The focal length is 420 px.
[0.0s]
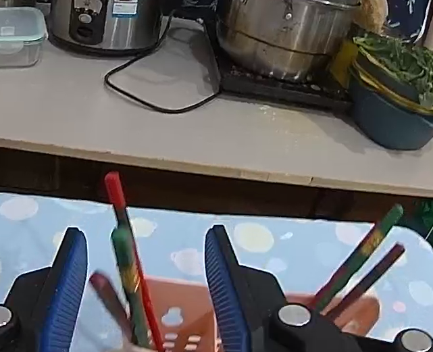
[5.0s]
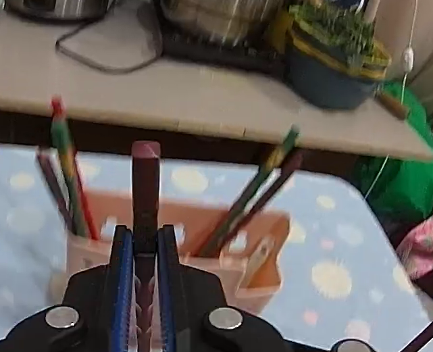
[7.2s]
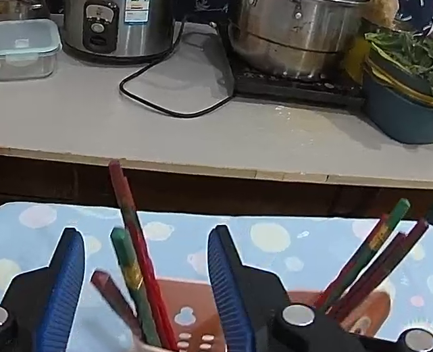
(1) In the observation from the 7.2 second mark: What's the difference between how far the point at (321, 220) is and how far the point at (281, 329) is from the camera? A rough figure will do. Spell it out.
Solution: Fifty centimetres
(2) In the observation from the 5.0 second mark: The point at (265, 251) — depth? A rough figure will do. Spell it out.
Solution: Thirty-nine centimetres
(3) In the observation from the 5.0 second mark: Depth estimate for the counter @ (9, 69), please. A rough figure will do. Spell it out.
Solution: Sixty-two centimetres
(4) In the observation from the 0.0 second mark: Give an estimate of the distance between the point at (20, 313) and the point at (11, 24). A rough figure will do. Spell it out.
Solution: Seventy-five centimetres
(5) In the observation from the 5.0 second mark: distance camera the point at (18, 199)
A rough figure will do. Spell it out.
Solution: Forty-eight centimetres
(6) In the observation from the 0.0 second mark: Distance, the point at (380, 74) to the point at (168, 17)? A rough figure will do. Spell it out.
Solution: Sixty-one centimetres
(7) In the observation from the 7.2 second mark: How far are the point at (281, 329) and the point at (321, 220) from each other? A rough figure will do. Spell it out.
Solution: Fifty-two centimetres
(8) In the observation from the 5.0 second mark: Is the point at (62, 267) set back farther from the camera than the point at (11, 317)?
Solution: Yes
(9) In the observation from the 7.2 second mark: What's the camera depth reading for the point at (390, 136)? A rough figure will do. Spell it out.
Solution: Seventy-six centimetres
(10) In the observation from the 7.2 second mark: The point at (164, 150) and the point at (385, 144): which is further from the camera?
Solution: The point at (385, 144)
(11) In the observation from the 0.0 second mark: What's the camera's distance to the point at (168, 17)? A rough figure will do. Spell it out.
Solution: One hundred seven centimetres
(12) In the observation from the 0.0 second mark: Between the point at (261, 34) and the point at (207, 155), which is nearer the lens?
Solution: The point at (207, 155)
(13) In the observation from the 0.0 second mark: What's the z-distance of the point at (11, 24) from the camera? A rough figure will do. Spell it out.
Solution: Sixty-seven centimetres
